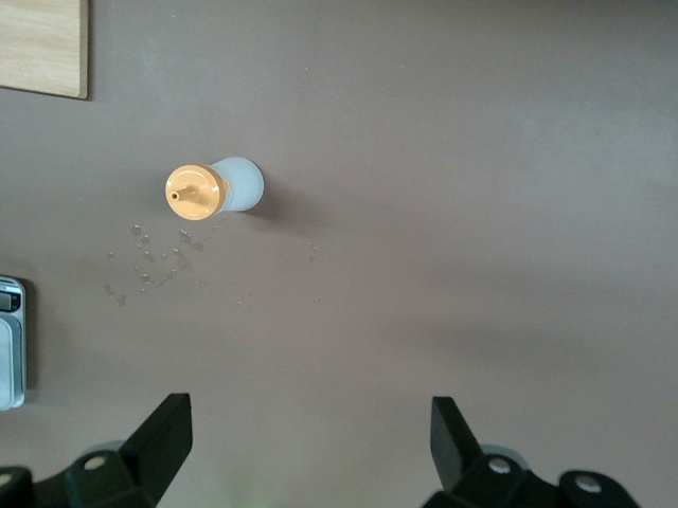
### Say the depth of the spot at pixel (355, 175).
54.0 cm

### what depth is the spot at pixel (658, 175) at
52.7 cm

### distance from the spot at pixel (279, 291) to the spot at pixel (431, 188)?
25.2 cm

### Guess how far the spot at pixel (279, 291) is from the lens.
57.9 cm

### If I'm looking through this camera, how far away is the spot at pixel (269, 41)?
50.8 cm

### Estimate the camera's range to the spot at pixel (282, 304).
58.3 cm

